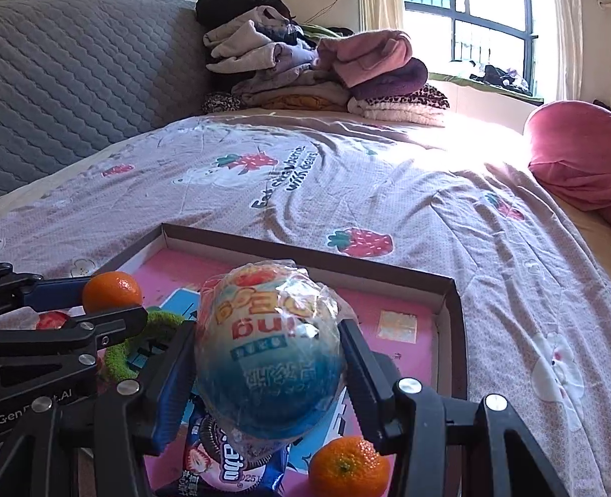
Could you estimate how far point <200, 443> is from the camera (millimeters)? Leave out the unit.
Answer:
124
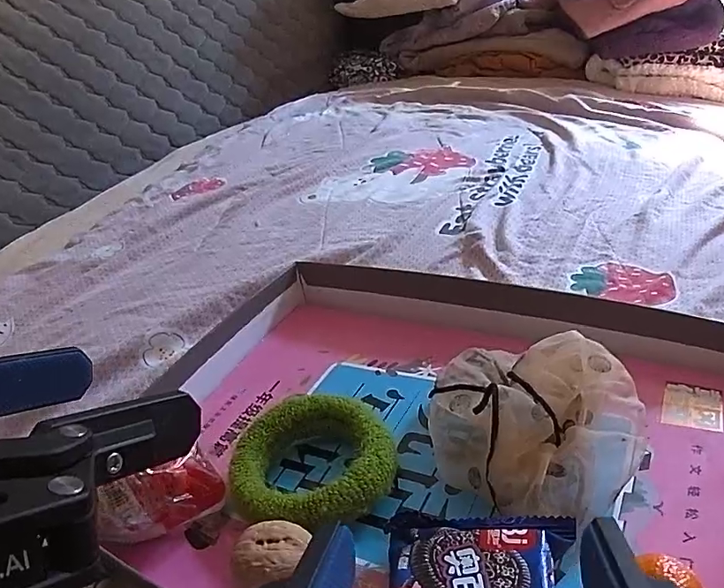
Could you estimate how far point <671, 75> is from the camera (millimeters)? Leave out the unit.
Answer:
898
